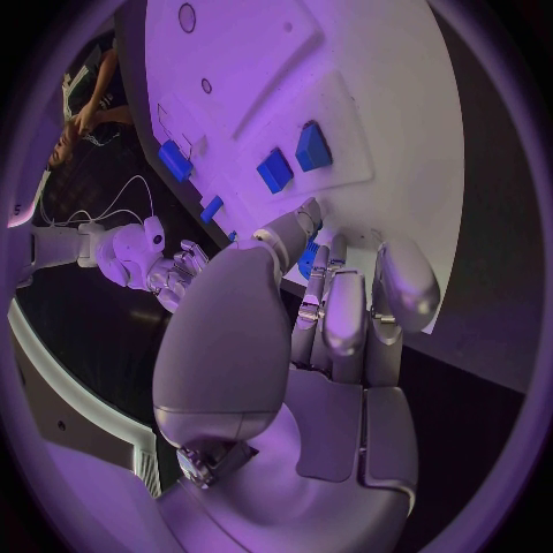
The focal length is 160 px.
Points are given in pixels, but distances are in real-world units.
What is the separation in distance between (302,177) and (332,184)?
26mm

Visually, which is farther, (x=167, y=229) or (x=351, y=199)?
(x=167, y=229)

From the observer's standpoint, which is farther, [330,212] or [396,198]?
[330,212]

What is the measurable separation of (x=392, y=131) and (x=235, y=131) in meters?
0.134

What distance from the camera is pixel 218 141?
0.504 ft

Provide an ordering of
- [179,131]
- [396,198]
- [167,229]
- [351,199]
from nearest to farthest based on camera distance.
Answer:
[396,198] → [351,199] → [179,131] → [167,229]

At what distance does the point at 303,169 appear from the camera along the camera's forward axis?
0.092m

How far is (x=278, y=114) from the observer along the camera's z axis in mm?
92

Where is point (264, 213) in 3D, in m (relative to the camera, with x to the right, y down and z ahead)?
(-0.019, -0.069, 0.208)

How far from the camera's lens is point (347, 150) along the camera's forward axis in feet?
0.279

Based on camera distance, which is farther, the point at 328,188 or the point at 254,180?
the point at 254,180

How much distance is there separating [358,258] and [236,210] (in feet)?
0.628

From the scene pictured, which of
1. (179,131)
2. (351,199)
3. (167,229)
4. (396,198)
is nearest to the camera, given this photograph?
(396,198)

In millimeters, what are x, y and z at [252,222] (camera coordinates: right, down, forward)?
(-41, -70, 246)

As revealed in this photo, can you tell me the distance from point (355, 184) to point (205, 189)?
267 millimetres

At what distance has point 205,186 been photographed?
257 millimetres

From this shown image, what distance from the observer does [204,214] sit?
0.738 feet

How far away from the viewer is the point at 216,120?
12.9 centimetres

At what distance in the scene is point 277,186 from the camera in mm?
117

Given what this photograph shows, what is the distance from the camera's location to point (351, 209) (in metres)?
0.118

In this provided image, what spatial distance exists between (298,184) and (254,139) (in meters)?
0.054

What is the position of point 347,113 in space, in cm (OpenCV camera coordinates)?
(4.0, -7.6, 6.8)

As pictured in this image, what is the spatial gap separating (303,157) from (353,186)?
0.144 feet
